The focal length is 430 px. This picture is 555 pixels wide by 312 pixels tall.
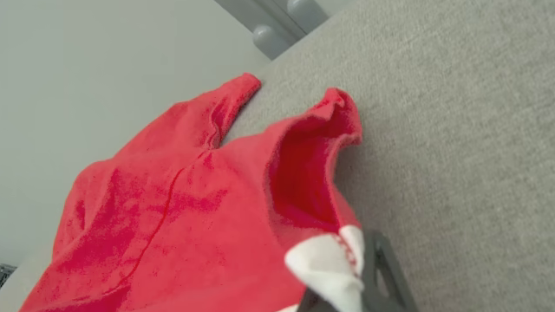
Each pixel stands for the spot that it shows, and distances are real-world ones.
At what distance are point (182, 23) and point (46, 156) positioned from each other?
0.40 metres

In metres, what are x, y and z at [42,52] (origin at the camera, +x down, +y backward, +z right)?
(-0.147, -0.687, -0.335)

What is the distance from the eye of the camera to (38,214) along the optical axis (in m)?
1.00

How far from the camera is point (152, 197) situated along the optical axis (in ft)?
0.92

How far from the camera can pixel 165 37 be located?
66.9cm

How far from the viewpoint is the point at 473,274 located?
0.13 meters

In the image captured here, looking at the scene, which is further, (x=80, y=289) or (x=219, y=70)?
(x=219, y=70)

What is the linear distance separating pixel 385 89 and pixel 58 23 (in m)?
0.58

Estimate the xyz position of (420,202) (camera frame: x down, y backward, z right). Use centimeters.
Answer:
(1.8, -15.9, 5.5)

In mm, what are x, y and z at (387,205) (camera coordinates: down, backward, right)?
(20, -170, 45)

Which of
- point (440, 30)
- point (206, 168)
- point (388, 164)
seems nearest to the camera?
point (388, 164)

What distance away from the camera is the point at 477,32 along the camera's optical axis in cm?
18.4

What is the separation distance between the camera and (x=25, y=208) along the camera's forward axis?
98.3 centimetres

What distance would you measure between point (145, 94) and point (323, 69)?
546mm

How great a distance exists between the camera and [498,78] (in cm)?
16.3

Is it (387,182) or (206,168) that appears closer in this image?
(387,182)

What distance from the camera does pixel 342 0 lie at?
2.031ft

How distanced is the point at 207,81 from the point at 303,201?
58.5cm

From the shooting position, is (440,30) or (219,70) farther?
(219,70)

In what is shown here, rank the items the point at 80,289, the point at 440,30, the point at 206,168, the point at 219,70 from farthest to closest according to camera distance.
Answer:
the point at 219,70 > the point at 80,289 > the point at 206,168 > the point at 440,30

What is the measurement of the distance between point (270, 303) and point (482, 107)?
11.4 centimetres

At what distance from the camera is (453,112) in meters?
0.17

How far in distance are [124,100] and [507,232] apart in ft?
2.35
